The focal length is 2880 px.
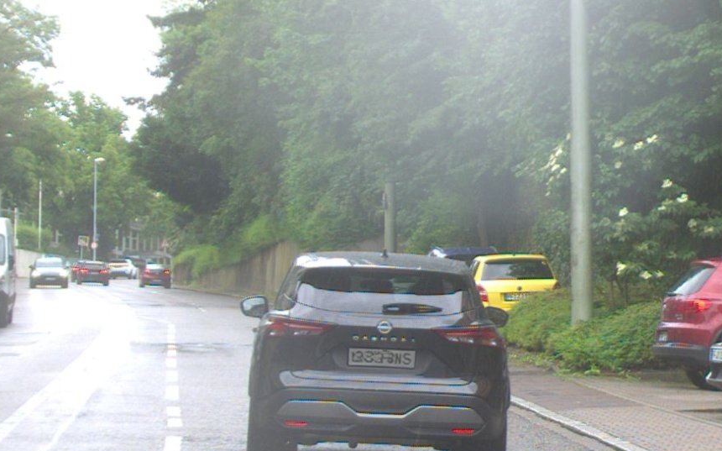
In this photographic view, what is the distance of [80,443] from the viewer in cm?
2284

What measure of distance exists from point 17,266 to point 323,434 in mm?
39882

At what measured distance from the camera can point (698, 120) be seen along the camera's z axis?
38817mm

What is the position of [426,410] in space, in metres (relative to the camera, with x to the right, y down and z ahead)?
(0.44, 1.22, 19.12)

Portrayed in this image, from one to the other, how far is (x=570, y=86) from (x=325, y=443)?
2189cm

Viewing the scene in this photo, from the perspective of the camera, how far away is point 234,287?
1906 centimetres

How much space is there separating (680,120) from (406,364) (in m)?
20.4

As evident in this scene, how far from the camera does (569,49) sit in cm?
4034

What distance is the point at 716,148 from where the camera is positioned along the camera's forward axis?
38765 millimetres

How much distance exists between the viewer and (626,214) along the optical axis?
3935 centimetres

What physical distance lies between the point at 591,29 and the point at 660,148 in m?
2.30

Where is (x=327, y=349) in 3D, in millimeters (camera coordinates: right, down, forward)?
(-221, 826, 19235)

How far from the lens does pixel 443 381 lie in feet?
62.8

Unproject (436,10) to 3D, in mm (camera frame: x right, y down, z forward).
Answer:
(1841, -5144, 69468)

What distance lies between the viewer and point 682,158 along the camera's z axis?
128 feet

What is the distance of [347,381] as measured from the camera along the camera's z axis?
63.0 ft
